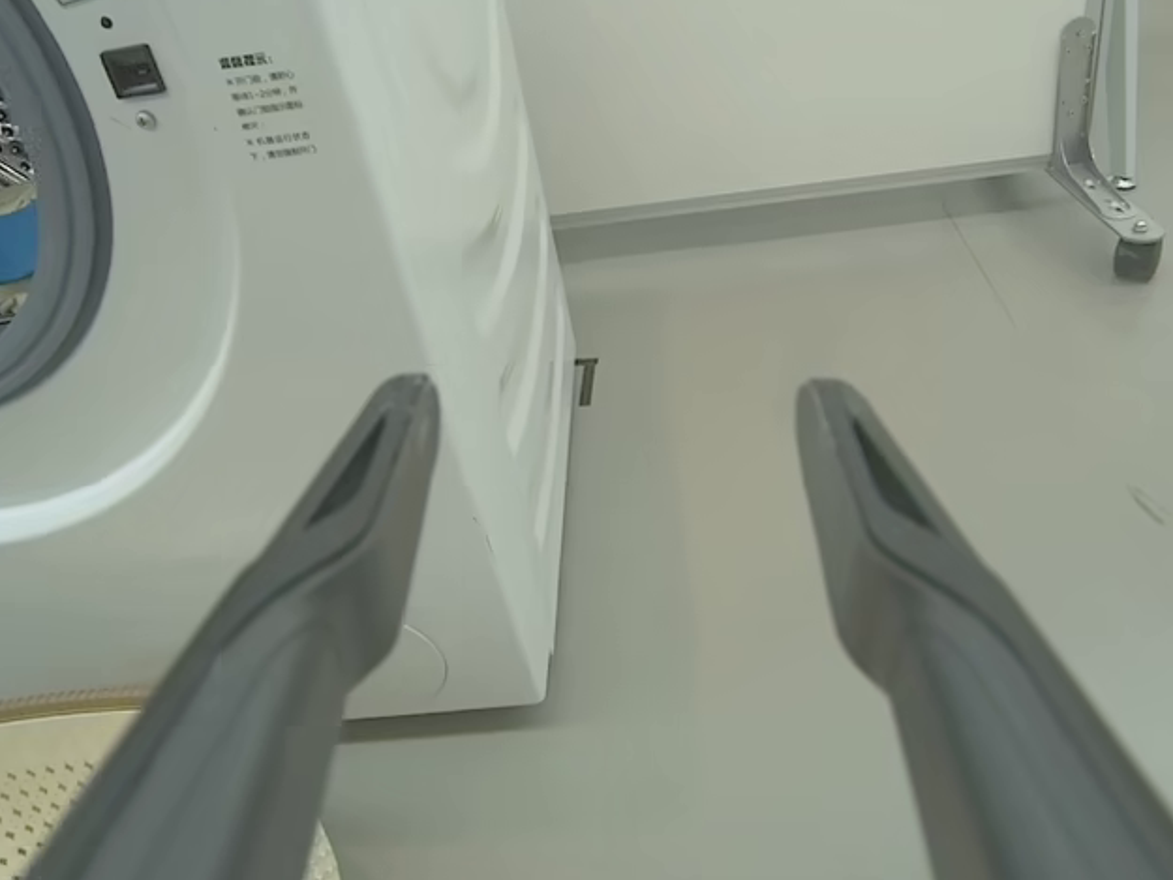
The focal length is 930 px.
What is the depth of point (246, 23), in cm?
36.3
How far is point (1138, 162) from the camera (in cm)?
118.0
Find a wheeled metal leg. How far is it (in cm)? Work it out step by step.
Pixel: (1136, 229)
Edges: (1060, 61), (1131, 280)
Span in pixels = sqrt((1131 - 1060)^2 + (280 - 61)^2) = 230 px
Physical span ≈ 24.9 cm
Depth = focal length * physical span / span in pixels = 930 * 24.9 / 230 = 100.7 cm
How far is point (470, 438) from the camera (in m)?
0.503
